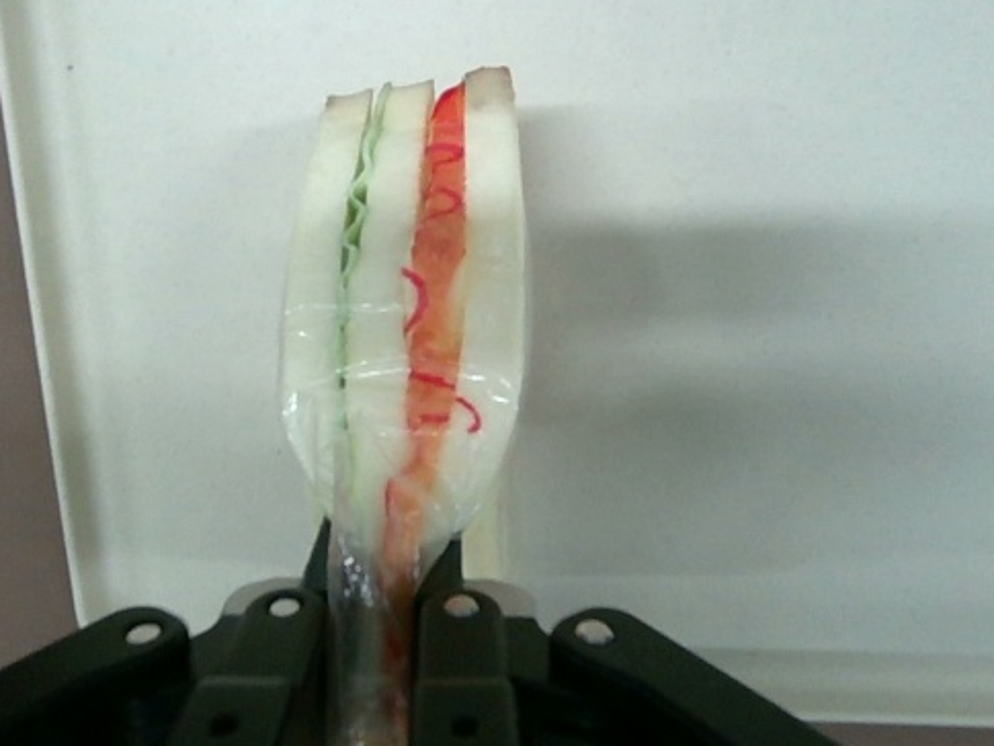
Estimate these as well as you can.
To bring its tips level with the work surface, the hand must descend 9.7 cm.
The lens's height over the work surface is 24.2 cm.
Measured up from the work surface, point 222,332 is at 0.0 cm.
